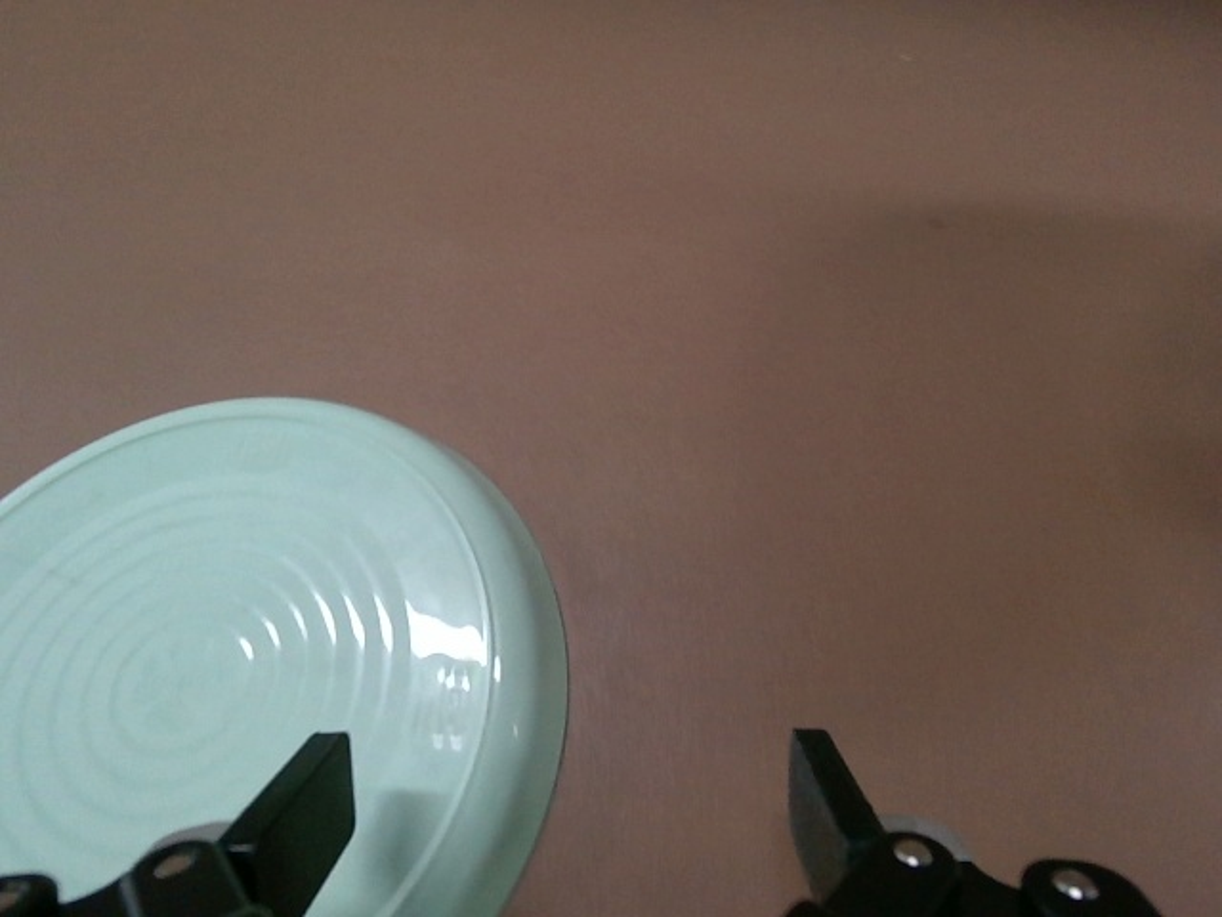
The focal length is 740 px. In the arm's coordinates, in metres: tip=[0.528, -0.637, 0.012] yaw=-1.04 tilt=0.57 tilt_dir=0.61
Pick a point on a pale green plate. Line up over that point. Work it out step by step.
Pale green plate: pixel (239, 577)
Going straight down, the gripper lands at: (581, 758)
Error right in the image ≈ -0.086 m
Error up in the image ≈ 0.043 m
Image right, in the arm's axes = (cos(yaw), sin(yaw)) = (cos(-1.04), sin(-1.04)) = (0.506, -0.862)
Image up, in the arm's axes = (-sin(yaw), cos(yaw)) = (0.862, 0.506)
Move = error right × image right + error up × image up = -0.086 × (0.506, -0.862) + 0.043 × (0.862, 0.506) = (-0.006, 0.096) m
Goal = tip + move = (0.528, -0.637) + (-0.006, 0.096) = (0.522, -0.541) m
Length of the move = √((-0.006)² + 0.096²) = 0.096 m
Already lined up (within 0.02 m)? 0.096 ≥ 0.02, so no
